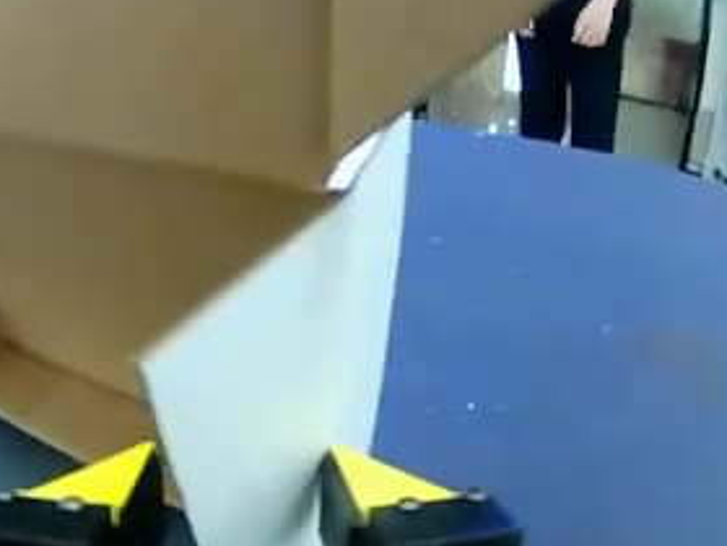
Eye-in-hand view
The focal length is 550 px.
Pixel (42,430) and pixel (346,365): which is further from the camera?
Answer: pixel (42,430)
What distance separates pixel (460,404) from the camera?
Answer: 9.0 inches
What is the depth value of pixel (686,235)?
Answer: 15.4 inches
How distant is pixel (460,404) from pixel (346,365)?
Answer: 5.3 inches
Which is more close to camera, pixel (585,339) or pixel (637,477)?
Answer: pixel (637,477)
